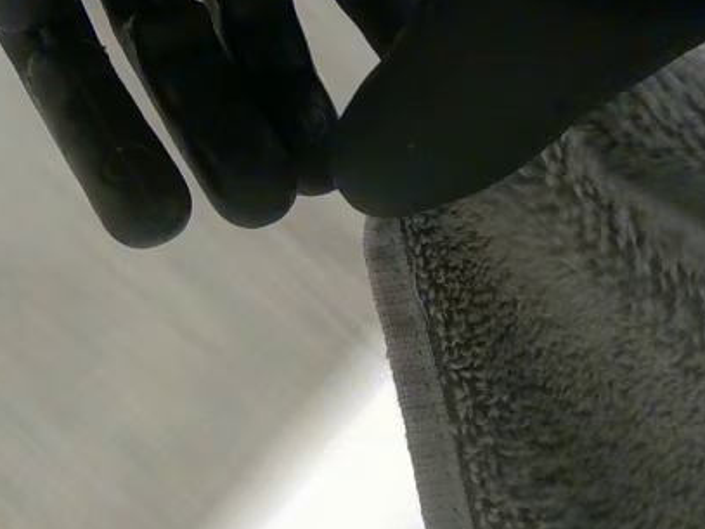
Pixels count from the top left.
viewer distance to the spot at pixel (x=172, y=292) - 54.5 cm.
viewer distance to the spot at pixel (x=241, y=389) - 56.4 cm.
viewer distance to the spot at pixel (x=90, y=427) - 52.1 cm.
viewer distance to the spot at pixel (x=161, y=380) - 54.1 cm.
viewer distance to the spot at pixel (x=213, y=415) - 55.6 cm.
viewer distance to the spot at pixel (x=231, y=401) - 56.1 cm.
